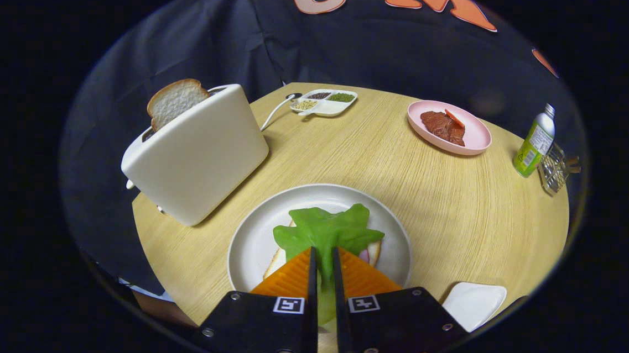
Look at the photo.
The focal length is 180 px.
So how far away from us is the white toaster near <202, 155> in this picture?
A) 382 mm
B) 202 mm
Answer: B
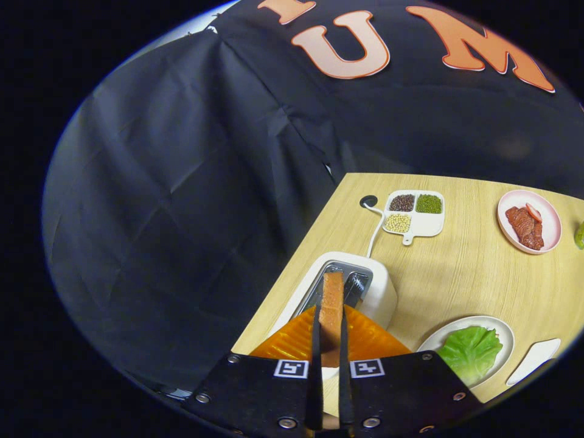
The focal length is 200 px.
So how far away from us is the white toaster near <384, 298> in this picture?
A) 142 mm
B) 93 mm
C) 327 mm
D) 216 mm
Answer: D
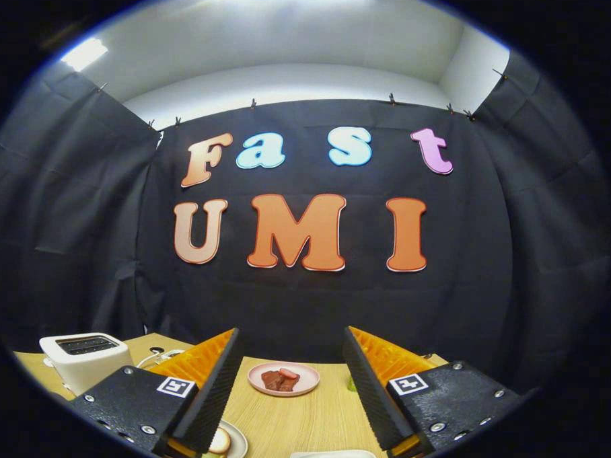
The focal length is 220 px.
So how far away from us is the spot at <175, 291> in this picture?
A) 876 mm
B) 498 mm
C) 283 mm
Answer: A
